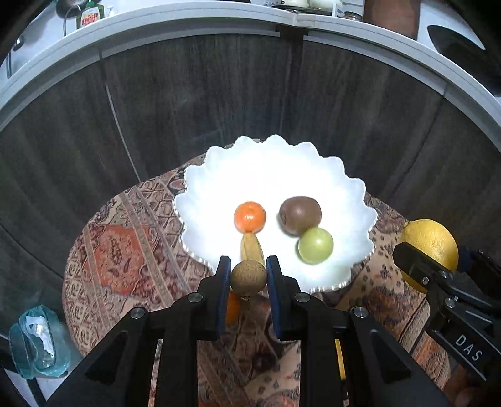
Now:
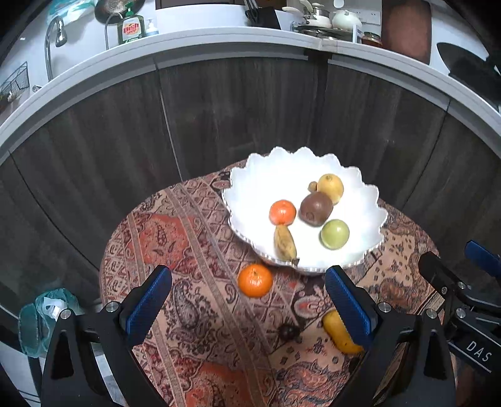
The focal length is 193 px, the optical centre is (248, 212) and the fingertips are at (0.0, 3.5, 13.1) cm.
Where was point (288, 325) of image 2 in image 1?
[263, 355]
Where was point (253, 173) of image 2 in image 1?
[214, 170]
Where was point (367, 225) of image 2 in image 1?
[353, 229]
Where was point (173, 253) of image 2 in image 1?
[129, 272]
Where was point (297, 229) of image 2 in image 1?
[270, 239]
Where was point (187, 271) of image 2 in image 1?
[144, 295]
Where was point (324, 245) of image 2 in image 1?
[302, 260]
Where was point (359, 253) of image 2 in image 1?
[345, 266]
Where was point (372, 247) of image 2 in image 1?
[361, 258]
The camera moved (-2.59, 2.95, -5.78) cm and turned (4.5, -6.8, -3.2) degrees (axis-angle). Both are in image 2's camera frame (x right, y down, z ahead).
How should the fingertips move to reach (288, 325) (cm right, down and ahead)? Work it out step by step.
In image 1: (263, 355)
Lens distortion: too large to triangulate
Depth ≈ 20.8 cm
Right of the camera ≈ 5.1 cm
Down from the camera ≈ 14.2 cm
From the fingertips = (right, down, depth) − fingertips = (5.1, 14.2, 20.8) − (0.0, 3.5, 13.1) = (5.1, 10.7, 7.7) cm
Between the fingers? no
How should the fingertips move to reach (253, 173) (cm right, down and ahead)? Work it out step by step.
In image 1: (214, 170)
Lens distortion: too large to triangulate
Depth ≈ 37.1 cm
Right of the camera ≈ 1.1 cm
Down from the camera ≈ -7.6 cm
From the fingertips = (right, down, depth) − fingertips = (1.1, -7.6, 37.1) − (0.0, 3.5, 13.1) = (1.1, -11.1, 24.0) cm
Between the fingers? no
